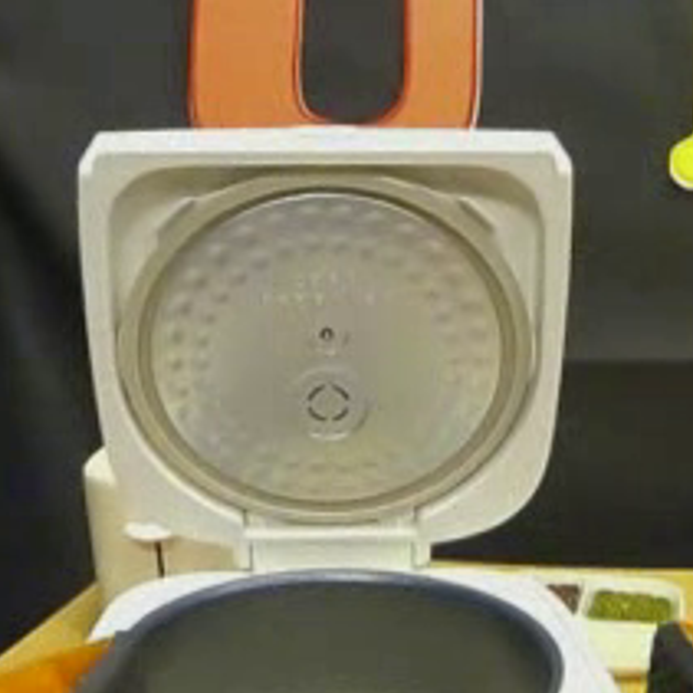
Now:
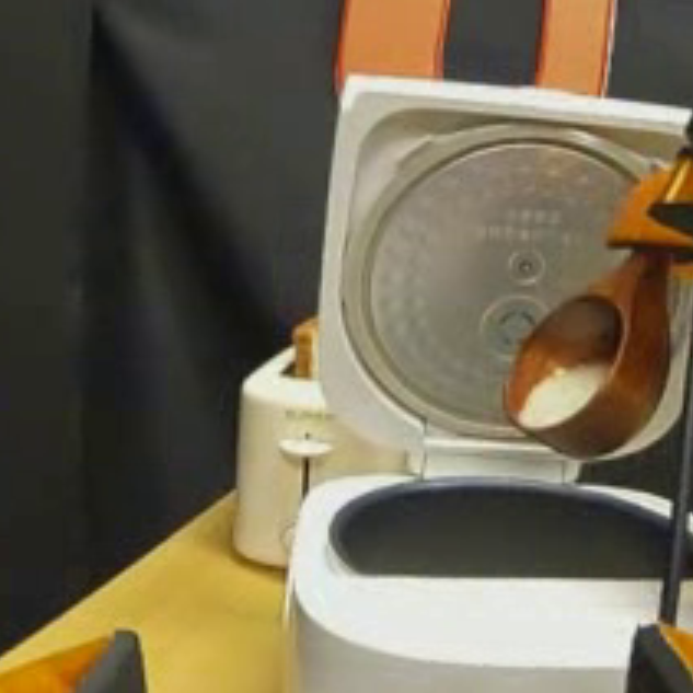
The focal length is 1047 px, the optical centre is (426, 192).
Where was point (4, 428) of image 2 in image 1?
out of view
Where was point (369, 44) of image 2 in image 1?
[220, 69]
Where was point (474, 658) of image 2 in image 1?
out of view
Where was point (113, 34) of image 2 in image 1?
out of view
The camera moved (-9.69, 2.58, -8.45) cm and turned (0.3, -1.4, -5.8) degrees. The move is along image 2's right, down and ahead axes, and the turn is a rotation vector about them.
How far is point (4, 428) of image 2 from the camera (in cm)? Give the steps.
Same point in image 1: out of view, so can't triangulate
Estimated depth ≈ 94.1 cm
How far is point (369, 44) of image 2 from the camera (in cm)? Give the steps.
Same point in image 1: (220, 69)
Lens distortion: too large to triangulate
Estimated depth ≈ 104.1 cm
